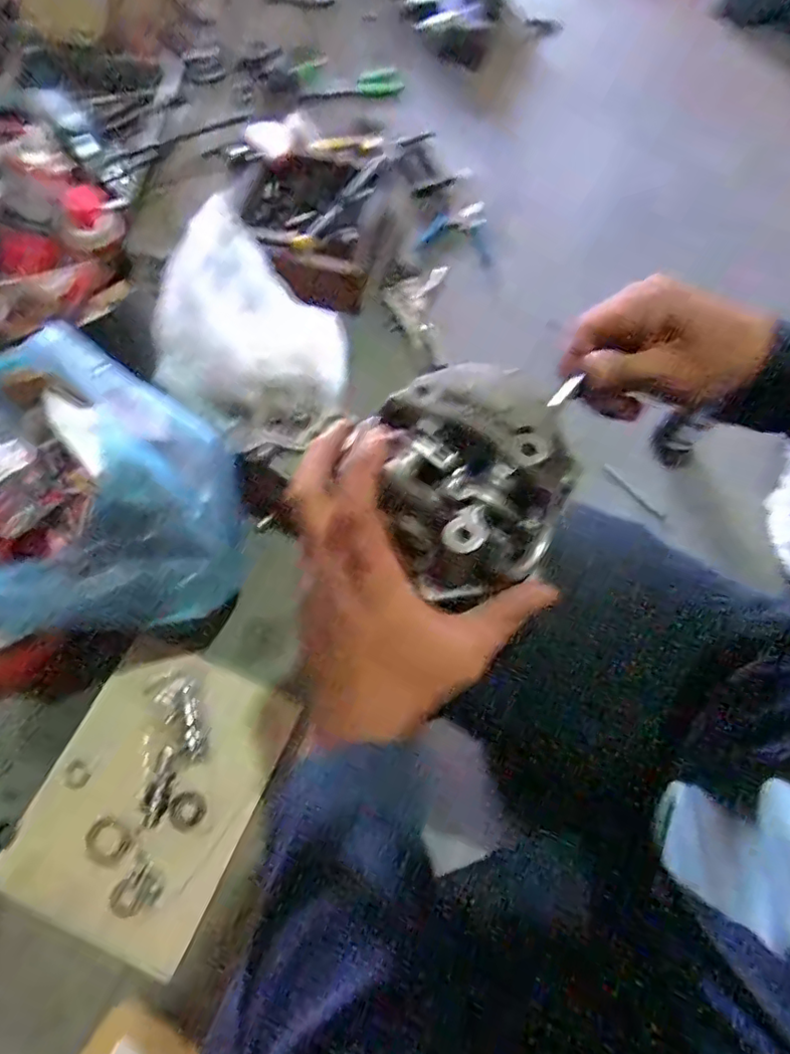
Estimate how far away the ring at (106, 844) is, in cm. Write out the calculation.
Edge pixels: (123, 822), (92, 861)
Physical size ≈ 5.4 cm
Size in pixels = √((123 − 92)² + (861 − 822)²) = 50 px
Focal length ≈ 580 px
Depth = focal length × physical size ÷ size in pixels = 580 × 5.4 ÷ 50 = 62.6 cm
